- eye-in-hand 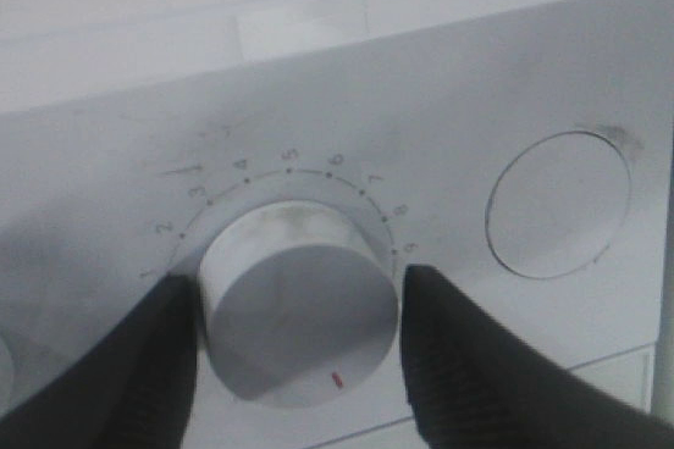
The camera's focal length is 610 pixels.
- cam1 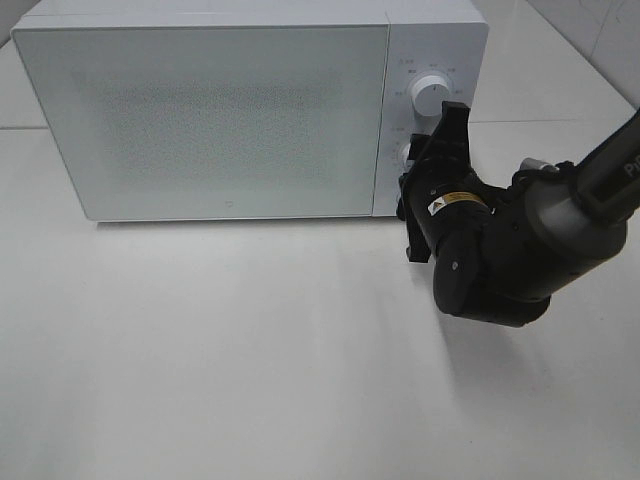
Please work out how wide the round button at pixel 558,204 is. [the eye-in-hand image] Approx. 0.035 m.
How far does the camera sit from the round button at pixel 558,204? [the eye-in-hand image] Approx. 0.134 m.
